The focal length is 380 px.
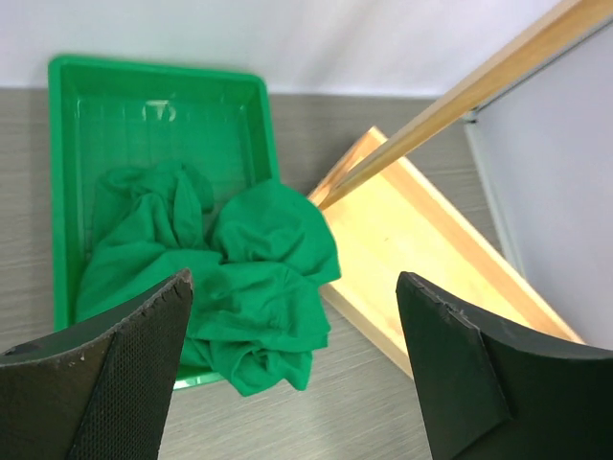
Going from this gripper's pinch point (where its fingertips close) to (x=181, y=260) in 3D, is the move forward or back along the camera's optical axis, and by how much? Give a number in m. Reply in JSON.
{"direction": "forward", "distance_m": 0.226}

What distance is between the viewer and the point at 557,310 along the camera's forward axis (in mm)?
704

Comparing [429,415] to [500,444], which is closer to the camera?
[500,444]

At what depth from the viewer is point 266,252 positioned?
424mm

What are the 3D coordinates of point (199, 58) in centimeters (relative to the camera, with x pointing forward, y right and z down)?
(47.7, -13.8, -22.1)

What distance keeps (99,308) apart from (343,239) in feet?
1.067

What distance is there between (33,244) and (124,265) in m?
0.123

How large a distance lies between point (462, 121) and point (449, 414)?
0.733 metres

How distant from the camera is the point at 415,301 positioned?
5.04 inches

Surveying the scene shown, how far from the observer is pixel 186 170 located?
44.1cm

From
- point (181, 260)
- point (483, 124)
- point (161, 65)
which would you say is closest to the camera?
point (181, 260)

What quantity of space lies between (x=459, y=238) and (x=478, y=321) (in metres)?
0.553

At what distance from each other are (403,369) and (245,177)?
0.352 metres

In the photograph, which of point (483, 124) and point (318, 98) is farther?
point (483, 124)

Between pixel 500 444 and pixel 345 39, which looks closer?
pixel 500 444

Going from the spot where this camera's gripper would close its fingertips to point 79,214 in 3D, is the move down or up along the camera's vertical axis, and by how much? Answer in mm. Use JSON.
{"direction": "up", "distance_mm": 39}

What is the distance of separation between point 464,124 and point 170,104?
54.4 centimetres

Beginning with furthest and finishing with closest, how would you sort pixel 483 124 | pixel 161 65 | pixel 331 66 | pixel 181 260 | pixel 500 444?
pixel 483 124 > pixel 331 66 > pixel 161 65 > pixel 181 260 > pixel 500 444

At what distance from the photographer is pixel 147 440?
10.3cm

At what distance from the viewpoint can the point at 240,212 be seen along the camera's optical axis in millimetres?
445

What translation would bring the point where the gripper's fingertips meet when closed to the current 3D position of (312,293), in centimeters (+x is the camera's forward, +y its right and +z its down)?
(27.7, 0.9, 5.1)

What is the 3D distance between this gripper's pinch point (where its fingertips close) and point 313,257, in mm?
296

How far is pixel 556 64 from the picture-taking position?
0.649m

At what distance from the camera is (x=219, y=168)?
0.511m

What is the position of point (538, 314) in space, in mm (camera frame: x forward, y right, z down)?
(624, 388, 139)

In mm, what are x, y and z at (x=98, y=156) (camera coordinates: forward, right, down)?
(455, -255, -92)

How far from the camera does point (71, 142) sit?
16.73 inches
